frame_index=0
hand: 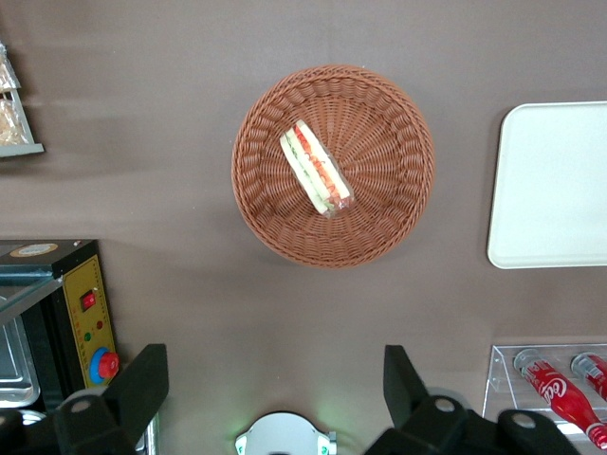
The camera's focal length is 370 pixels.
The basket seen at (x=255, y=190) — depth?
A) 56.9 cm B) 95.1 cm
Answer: A
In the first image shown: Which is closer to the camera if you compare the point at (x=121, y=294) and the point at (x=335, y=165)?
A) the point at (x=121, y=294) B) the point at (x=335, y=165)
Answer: B
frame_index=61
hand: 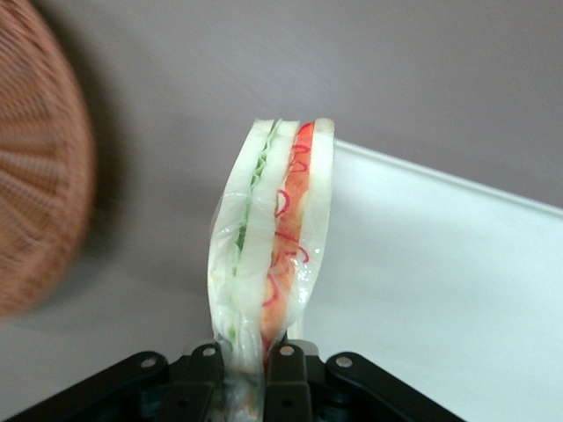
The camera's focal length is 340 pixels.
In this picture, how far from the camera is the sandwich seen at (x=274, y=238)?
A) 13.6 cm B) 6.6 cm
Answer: A
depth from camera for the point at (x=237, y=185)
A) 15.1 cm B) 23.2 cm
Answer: A
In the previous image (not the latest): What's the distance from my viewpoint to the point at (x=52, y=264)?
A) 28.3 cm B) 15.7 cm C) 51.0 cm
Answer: C
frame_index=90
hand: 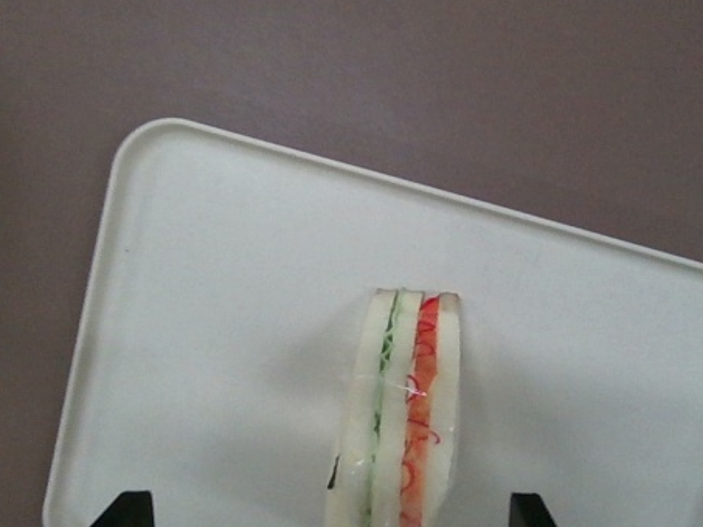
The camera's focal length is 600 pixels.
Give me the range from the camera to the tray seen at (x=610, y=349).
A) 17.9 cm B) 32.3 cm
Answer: B
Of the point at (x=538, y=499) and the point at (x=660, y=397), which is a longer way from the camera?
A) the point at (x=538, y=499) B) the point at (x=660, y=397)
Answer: B
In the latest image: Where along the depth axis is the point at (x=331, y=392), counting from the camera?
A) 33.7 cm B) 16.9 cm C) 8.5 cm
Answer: A
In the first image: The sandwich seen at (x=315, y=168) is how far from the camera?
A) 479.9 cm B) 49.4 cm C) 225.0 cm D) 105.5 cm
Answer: B
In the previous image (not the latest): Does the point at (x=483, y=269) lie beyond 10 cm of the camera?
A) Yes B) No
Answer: A
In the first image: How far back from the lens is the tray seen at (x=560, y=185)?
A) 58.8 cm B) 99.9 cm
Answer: A
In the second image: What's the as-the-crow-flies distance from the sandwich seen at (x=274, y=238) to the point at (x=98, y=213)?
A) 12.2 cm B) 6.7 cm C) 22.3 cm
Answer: C
